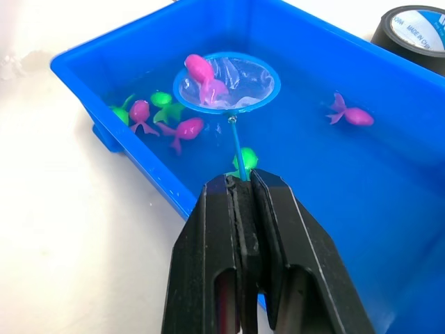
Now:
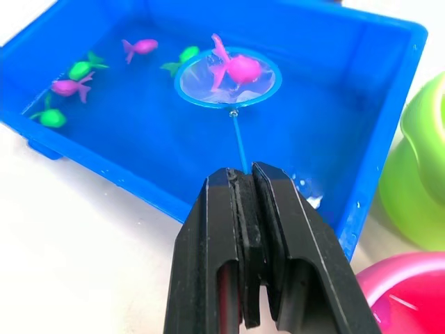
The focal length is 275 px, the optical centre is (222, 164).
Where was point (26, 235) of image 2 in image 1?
[62, 217]
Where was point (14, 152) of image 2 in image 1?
[78, 132]
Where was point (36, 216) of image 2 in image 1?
[77, 201]
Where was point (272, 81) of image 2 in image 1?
moved
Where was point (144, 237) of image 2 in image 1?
hidden
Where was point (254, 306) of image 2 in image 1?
on the gripper
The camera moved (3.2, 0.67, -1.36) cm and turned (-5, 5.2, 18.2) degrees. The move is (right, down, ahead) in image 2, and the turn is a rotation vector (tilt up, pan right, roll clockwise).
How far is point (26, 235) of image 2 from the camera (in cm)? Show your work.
Same point in image 1: (62, 217)
Lens distortion: small
Corrected for the turn = (62, 217) rotated by (5, -5.2, -18.2) degrees = (53, 248)
Parallax in x = 53 - 26 = 27 px
Pixels from centre = 53 - 222 = -169 px
Depth = (focal length * move right - pixels from centre * move ahead) / parallax = (275 * 3.2 - (-169) * (-1.36)) / 27 = (880 - 229.84) / 27 = 650.16 / 27 = 24.1 cm
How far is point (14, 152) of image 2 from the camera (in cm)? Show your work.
Same point in image 1: (78, 132)
Lens distortion: small
Corrected for the turn = (78, 132) rotated by (5, -5.2, -18.2) degrees = (37, 159)
Parallax in x = 37 - 14 = 23 px
Pixels from centre = 37 - 222 = -185 px
Depth = (focal length * move right - pixels from centre * move ahead) / parallax = (275 * 3.2 - (-185) * (-1.36)) / 23 = (880 - 251.6) / 23 = 628.4 / 23 = 27.3 cm
